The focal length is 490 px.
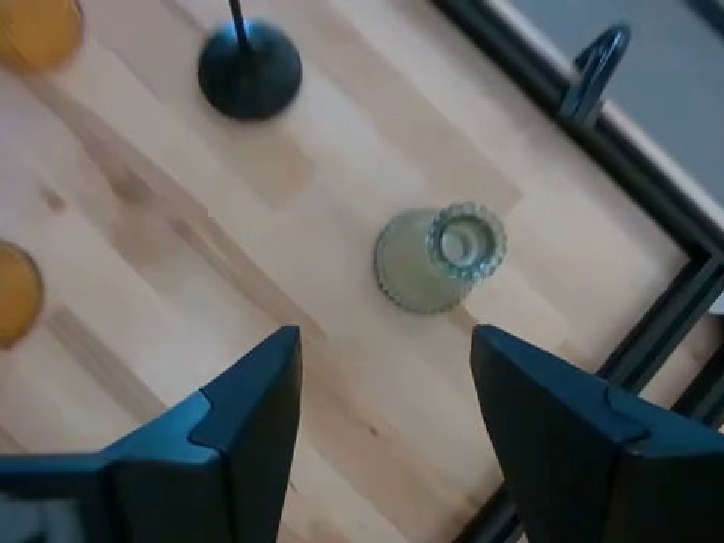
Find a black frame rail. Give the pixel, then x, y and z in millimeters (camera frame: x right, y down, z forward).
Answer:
(655,355), at (187, 53, 314)

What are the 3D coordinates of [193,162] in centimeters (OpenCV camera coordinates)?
(-11.0, -7.1, 31.7)

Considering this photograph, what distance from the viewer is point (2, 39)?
0.29 metres

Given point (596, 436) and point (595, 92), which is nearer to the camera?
point (596, 436)

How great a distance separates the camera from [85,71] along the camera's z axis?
1.037 feet

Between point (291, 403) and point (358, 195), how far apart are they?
0.25 m

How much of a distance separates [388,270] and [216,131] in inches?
5.72

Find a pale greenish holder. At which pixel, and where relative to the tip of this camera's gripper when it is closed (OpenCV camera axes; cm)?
[436, 260], offset (2.9, -2.4, 13.5)

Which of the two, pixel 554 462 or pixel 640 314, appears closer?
pixel 554 462

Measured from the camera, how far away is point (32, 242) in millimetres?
301

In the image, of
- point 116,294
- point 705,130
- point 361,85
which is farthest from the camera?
point 705,130

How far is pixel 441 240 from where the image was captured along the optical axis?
244 millimetres

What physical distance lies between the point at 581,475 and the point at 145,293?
0.29 m

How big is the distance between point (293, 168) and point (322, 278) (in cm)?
7.5

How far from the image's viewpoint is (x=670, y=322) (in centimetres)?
32.2

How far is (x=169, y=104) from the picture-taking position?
0.32 m

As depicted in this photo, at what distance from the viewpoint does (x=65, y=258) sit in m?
0.30

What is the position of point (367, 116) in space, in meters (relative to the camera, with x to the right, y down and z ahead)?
(0.003, -0.105, 0.332)

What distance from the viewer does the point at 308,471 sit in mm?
304
